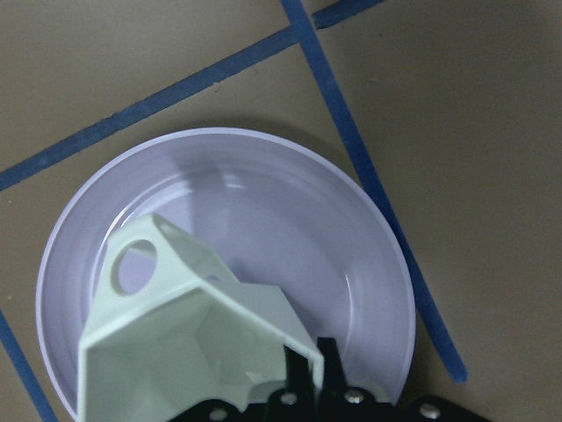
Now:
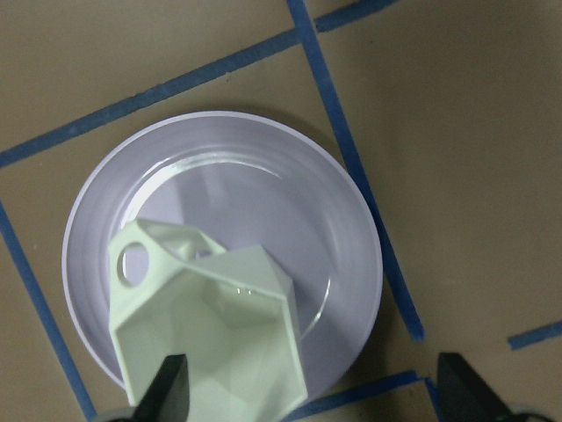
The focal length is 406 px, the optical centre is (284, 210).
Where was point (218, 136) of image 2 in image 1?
[208, 157]
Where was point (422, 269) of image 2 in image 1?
[460, 297]
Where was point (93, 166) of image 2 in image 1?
[69, 200]
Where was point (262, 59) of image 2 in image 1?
[254, 64]
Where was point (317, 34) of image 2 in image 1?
[316, 31]
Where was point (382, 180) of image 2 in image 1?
[404, 196]
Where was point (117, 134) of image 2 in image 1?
[94, 162]
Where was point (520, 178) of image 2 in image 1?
out of view
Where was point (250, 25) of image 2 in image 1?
[239, 26]
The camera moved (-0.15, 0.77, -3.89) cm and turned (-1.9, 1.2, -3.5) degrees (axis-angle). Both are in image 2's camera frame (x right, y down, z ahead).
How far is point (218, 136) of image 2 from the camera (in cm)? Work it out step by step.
In image 1: (208, 157)
Lens distortion: small
Corrected for the turn = (208, 157) rotated by (1.9, -1.2, 3.5) degrees = (203, 138)
Disparity in x = 203 - 218 = -15 px
Pixels from centre = 203 - 284 = -81 px
Depth = (focal length · move right - pixels from centre · move ahead) / disparity = (406 · (-0.15) - (-81) · (-3.89)) / (-15) = (-60.9 - 315.09) / (-15) = -375.99 / (-15) = 25.1 cm
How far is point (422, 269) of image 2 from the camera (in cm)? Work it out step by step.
In image 1: (460, 297)
Lens distortion: small
Corrected for the turn = (460, 297) rotated by (1.9, -1.2, 3.5) degrees = (444, 292)
Disparity in y = 292 - 269 = 23 px
Pixels from centre = 292 - 210 = 82 px
Depth = (focal length · move down - pixels from centre · move ahead) / disparity = (406 · 0.77 - 82 · (-3.89)) / 23 = (312.62 - (-318.98)) / 23 = 631.6 / 23 = 27.5 cm
